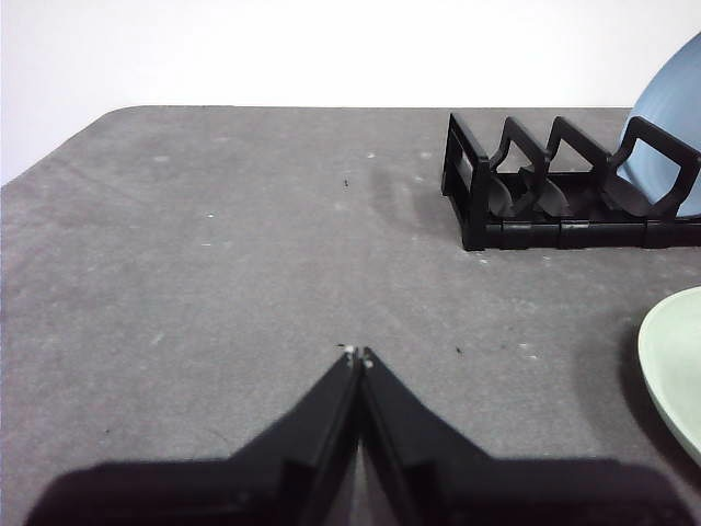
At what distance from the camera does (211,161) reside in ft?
1.84

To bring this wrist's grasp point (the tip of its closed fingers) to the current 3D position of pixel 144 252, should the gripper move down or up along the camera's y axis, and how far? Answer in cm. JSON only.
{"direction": "up", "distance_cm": 3.6}

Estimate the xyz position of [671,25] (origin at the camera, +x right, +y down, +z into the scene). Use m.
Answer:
(0.434, -0.331, 0.690)

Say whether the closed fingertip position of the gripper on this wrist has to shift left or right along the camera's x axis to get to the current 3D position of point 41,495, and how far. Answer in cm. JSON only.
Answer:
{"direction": "left", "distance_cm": 14.2}

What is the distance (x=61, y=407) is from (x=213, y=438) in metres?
0.09

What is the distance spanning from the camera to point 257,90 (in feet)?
2.42

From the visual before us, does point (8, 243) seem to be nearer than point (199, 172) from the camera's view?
Yes

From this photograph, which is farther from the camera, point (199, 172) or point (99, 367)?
point (199, 172)

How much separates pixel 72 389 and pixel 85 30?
24.18 inches

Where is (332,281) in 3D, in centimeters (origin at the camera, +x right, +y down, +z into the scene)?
(-2.0, 1.3, 36.6)

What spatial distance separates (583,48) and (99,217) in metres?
0.67

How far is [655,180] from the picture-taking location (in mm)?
461

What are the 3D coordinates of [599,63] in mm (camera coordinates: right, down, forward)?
(347, -290, 721)

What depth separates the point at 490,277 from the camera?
1.224 ft

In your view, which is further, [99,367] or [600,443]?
[99,367]

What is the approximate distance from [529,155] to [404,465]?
383 millimetres

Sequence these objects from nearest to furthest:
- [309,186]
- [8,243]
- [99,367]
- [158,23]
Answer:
1. [99,367]
2. [8,243]
3. [309,186]
4. [158,23]

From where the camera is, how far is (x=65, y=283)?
0.36 metres

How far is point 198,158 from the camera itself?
56.6 cm

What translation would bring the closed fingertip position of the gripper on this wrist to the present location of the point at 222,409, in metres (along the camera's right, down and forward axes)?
(-0.072, 0.050, 0.132)

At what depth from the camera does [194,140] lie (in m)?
0.62

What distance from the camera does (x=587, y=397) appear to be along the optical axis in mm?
276

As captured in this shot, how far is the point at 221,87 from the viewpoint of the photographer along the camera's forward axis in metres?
0.73

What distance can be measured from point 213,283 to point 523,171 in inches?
12.06

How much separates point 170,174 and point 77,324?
0.803 ft

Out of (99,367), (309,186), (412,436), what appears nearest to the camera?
(412,436)

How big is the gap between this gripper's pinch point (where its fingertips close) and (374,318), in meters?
0.20
